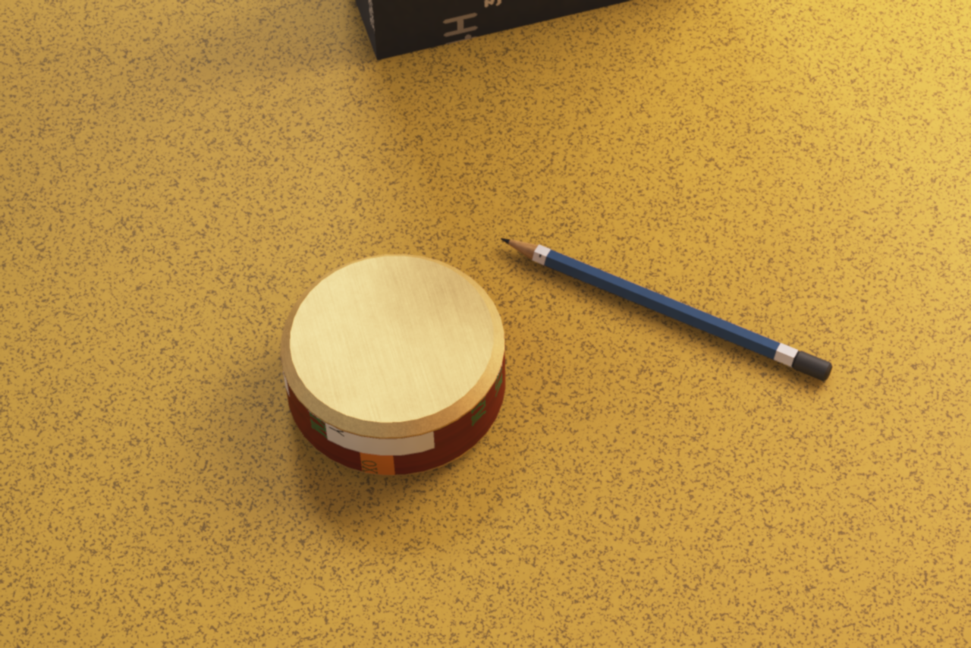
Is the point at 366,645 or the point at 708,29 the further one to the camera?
the point at 708,29

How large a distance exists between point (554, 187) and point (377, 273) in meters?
0.105

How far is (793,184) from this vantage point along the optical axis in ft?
3.088

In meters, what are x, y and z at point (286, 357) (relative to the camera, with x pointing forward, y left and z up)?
(0.855, 0.075, -0.013)

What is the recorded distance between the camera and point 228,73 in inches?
38.73

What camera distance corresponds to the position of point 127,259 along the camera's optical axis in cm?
92.6

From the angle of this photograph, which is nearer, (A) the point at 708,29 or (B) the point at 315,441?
(B) the point at 315,441

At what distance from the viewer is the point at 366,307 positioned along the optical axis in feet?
2.839

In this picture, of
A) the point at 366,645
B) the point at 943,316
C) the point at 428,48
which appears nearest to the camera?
the point at 366,645

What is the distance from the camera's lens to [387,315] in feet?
2.832

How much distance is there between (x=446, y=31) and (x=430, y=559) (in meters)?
0.257

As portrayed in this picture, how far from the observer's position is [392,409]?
0.838 m

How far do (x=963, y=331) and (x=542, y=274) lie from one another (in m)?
0.169

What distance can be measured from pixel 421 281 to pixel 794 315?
0.495 feet

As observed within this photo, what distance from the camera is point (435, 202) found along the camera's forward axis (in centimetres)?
94.0

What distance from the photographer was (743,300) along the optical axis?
907mm

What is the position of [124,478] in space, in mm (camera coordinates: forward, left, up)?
(865, 137, -59)
